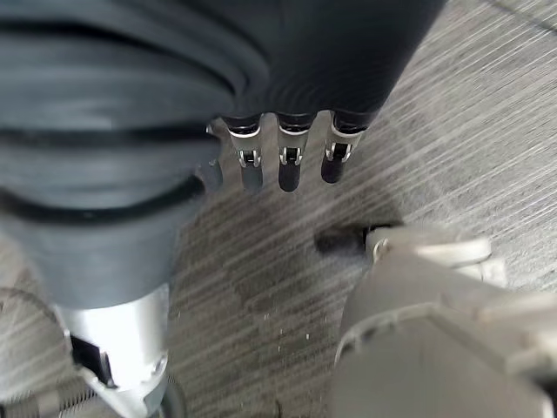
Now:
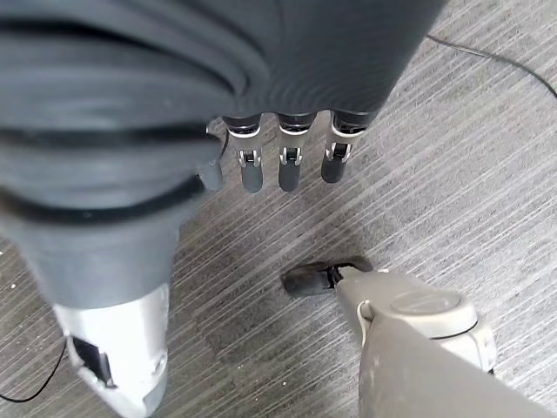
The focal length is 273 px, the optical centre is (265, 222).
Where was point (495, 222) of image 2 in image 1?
[539, 197]
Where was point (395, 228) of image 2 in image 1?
[436, 196]
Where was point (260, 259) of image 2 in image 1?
[295, 217]
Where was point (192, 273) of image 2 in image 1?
[228, 225]
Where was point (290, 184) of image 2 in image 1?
on the gripper
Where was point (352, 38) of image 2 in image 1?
on the gripper
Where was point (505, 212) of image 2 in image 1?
[549, 188]
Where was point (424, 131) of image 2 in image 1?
[476, 99]
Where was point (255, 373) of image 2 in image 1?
[280, 323]
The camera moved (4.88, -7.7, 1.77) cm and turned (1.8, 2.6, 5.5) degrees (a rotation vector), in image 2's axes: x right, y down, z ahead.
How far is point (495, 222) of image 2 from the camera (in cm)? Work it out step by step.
Same point in image 1: (539, 197)
Lens distortion: small
Without the rotation = (539, 197) rotated by (-1.8, -2.6, -5.5) degrees = (511, 182)
Shift in y = 182 - 222 = -40 px
Pixels from centre = 182 - 222 = -40 px
Depth = (focal length × move down - pixels from centre × move ahead) / shift = (273 × (-7.7) - (-40) × 1.77) / (-40) = (-2102.1 - (-70.8)) / (-40) = -2031.3 / (-40) = 50.8 cm
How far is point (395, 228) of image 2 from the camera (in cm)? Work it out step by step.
Same point in image 1: (436, 196)
Lens distortion: small
Without the rotation = (436, 196) rotated by (-1.8, -2.6, -5.5) degrees = (416, 190)
Shift in y = 190 - 228 = -38 px
Pixels from centre = 190 - 222 = -32 px
Depth = (focal length × move down - pixels from centre × move ahead) / shift = (273 × (-7.7) - (-32) × 1.77) / (-38) = (-2102.1 - (-56.64)) / (-38) = -2045.46 / (-38) = 53.8 cm
